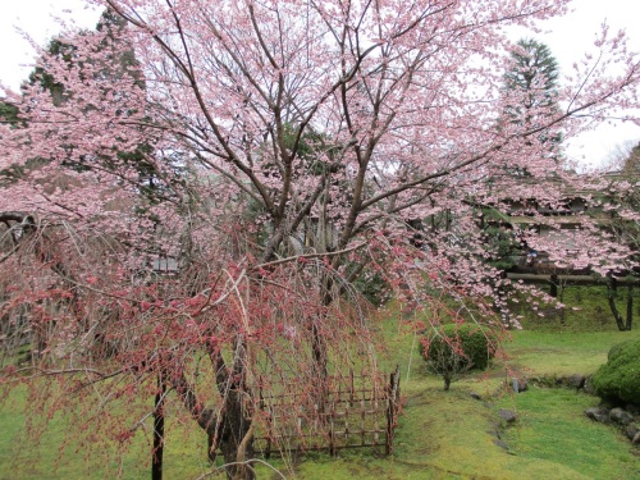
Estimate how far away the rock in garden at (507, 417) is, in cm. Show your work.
Opposite edges: (498, 416), (517, 416)
Physical size: about 32.2 cm
Size in the image = 517 - 498 = 19 px
Focal length: about 450 px
Depth = focal length * physical size / size in the image = 450 * 32.2 / 19 = 762.6 cm
